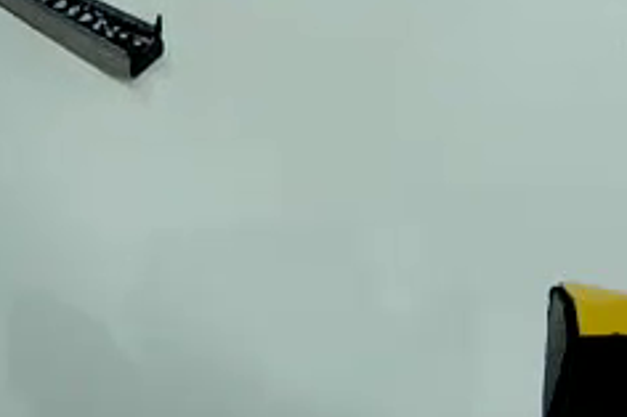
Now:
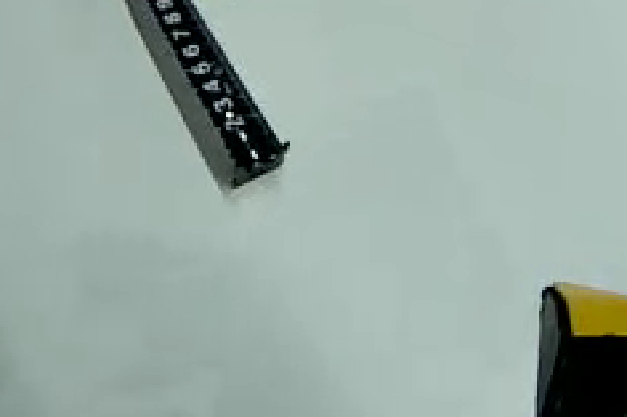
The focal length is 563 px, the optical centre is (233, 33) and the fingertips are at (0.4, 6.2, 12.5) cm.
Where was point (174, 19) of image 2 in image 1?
out of view
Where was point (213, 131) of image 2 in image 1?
[103, 45]
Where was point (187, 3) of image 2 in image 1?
out of view
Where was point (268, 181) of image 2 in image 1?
[159, 65]
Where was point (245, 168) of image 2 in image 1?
[138, 63]
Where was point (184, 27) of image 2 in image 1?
out of view
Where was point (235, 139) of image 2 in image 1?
[121, 41]
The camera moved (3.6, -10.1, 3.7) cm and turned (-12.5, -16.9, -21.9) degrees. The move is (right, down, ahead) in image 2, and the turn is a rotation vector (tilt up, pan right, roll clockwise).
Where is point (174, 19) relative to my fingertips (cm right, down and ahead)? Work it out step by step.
Match in image 1: out of view, so can't triangulate
Estimated depth: about 25.9 cm
Right of the camera = (x - centre x) * depth / focal length = (174 - 233) * 25.9 / 563 = -2.7 cm
Down from the camera = (y - centre y) * depth / focal length = (19 - 33) * 25.9 / 563 = -0.6 cm
Offset = (right, down, depth) - fingertips = (-2.7, -0.6, 25.9) - (0.4, 6.2, 12.5) = (-3.1, -6.8, 13.4) cm
Between the fingers? no
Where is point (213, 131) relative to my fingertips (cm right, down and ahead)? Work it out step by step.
Match in image 1: (103, 45)
Lens distortion: small
With the camera's turn undone = (103, 45) rotated by (12.5, 16.9, 21.9) degrees = (295, -94)
Disparity in y = -94 - 131 = -225 px
Pixels from centre = -94 - 33 = -127 px
Depth = (focal length * move down - pixels from centre * move ahead) / disparity = (563 * (-10.1) - (-127) * 3.7) / (-225) = (-5686.3 - (-469.9)) / (-225) = -5216.4 / (-225) = 23.2 cm
Right of the camera = (x - centre x) * depth / focal length = (213 - 233) * 23.2 / 563 = -0.8 cm
Down from the camera = (y - centre y) * depth / focal length = (131 - 33) * 23.2 / 563 = 4.0 cm
Offset = (right, down, depth) - fingertips = (-0.8, 4.0, 23.2) - (0.4, 6.2, 12.5) = (-1.2, -2.2, 10.7) cm
Between the fingers? no
